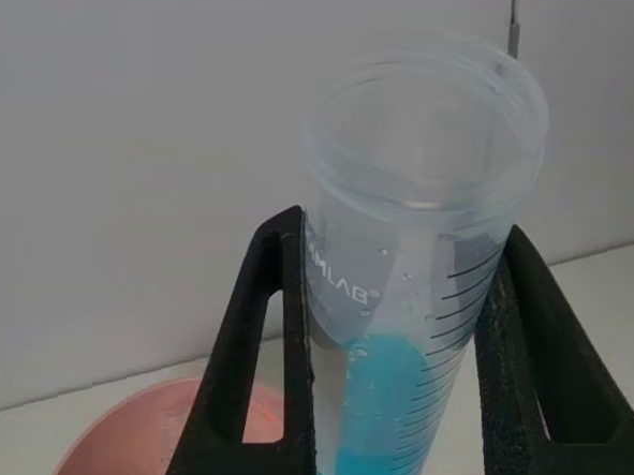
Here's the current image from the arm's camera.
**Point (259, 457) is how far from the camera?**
The depth is 7.8 cm.

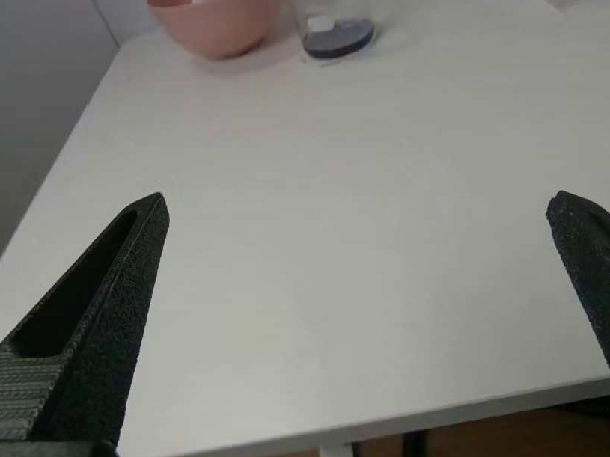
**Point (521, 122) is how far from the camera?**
The depth is 32.9 cm.

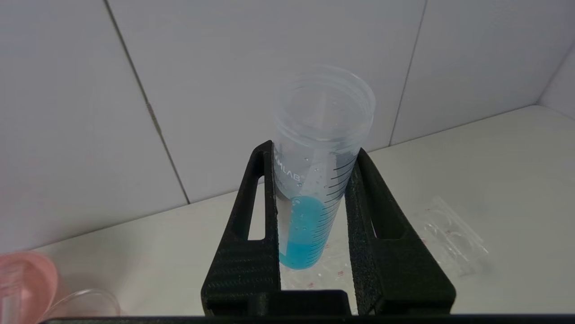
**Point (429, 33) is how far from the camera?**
The depth is 43.9 cm.

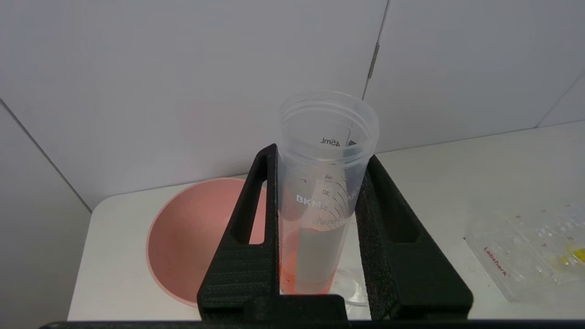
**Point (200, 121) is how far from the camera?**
The depth is 37.2 cm.

